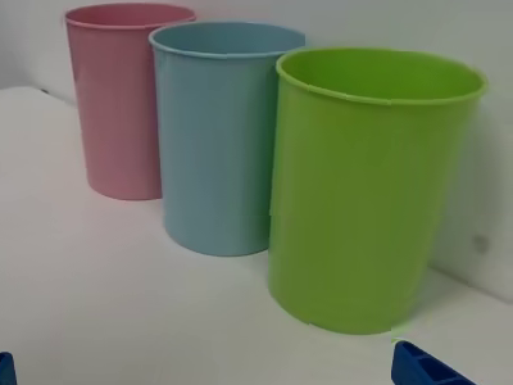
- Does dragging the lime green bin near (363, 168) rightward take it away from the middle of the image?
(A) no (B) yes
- B
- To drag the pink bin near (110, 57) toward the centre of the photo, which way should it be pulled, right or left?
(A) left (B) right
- B
